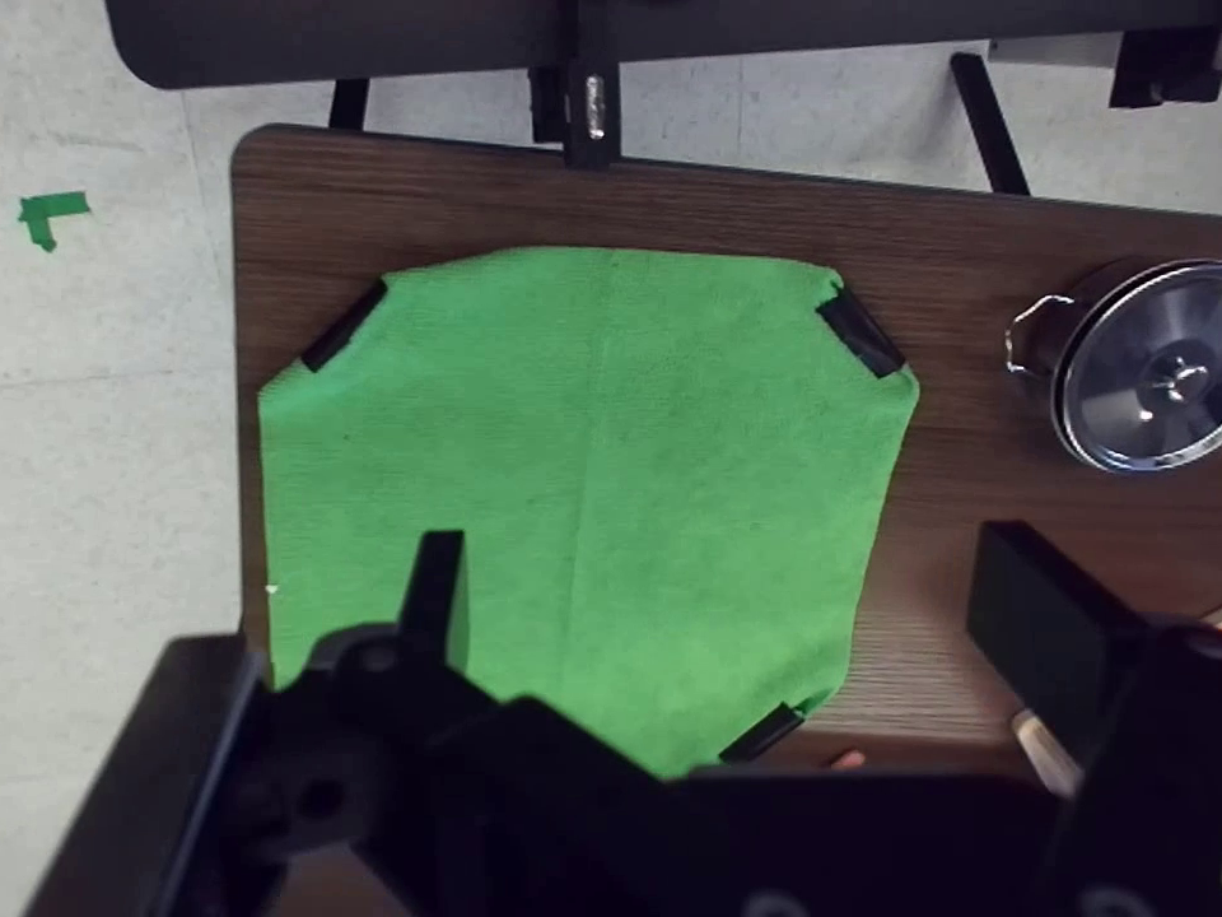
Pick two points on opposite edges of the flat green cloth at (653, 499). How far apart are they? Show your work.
Actual span ≈ 30.9 cm
Edge pixels: (259, 408), (870, 550)
Apparent span = √((870 - 259)² + (550 - 408)²) = 627 px
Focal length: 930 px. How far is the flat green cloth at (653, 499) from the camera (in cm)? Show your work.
Distance = focal length · actual span / apparent span = 930 · 30.9 / 627 = 45.8 cm
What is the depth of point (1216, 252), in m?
0.43
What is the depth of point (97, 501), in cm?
127.0
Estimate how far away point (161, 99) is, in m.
1.06
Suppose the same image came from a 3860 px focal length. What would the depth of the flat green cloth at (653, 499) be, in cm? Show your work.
Distance = focal length · actual span / apparent span = 3860 · 30.9 / 627 = 190.2 cm
